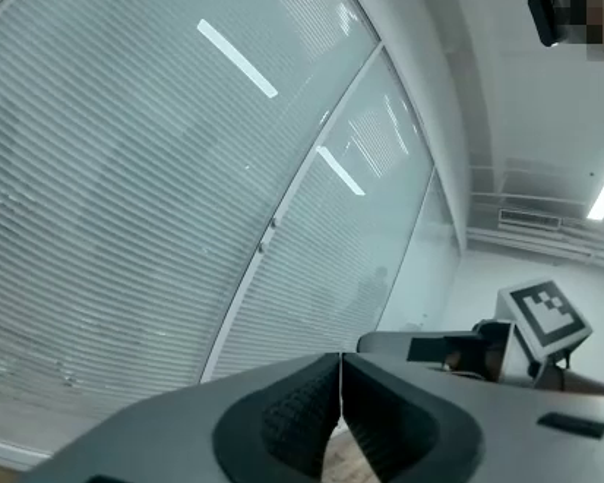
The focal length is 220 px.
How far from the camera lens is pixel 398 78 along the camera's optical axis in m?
1.230

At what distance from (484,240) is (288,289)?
13.243ft

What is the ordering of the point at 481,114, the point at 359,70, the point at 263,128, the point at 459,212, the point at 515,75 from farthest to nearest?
the point at 459,212 > the point at 481,114 > the point at 515,75 > the point at 359,70 > the point at 263,128

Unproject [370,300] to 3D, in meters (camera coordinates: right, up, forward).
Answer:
(0.468, -0.414, 1.443)

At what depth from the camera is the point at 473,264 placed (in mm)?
3326

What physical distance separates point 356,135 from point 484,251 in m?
3.914

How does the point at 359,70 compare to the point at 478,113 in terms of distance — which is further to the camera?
the point at 478,113

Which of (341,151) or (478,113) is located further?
(478,113)

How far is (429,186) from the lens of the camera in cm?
183.5

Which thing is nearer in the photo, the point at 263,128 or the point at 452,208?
the point at 263,128

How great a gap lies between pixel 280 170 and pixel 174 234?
0.440 m

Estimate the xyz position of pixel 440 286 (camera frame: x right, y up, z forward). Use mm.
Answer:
(1951, -646, 2711)

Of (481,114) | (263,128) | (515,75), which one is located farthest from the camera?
(481,114)

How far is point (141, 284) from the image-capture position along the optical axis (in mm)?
598

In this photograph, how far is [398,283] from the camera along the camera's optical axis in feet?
5.587

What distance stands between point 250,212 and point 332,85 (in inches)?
28.11

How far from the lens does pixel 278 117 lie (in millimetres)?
785

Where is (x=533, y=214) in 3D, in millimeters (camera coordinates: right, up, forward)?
(3714, 454, 2423)

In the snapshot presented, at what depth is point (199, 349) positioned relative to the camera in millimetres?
735

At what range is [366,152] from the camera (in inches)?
45.62

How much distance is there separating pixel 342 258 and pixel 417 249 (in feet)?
3.575

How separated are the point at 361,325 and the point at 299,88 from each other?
1425 mm

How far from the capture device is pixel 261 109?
0.734 m
